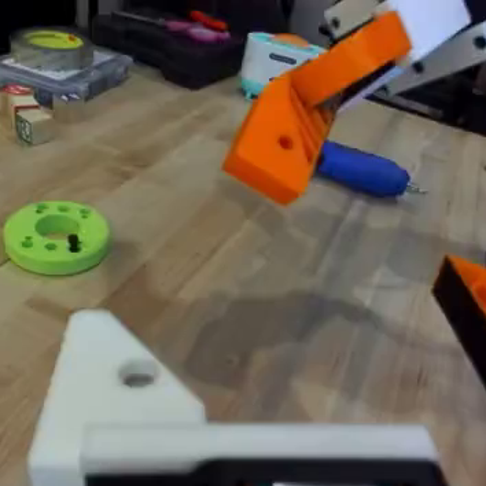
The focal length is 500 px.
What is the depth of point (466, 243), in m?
0.562
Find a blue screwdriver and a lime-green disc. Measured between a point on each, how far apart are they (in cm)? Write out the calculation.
Blue screwdriver: pixel (356, 169), depth ≈ 59.5 cm
Lime-green disc: pixel (58, 232), depth ≈ 45.3 cm
Offset in the image plane ≈ 32.3 cm
Depth offset = 59.5 - 45.3 = 14.2 cm
Straight-line distance = sqrt(offset in the image plane^2 + depth offset^2) = sqrt(32.3^2 + 14.2^2) = 35.3 cm
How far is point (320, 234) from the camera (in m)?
0.529
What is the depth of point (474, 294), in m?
0.153
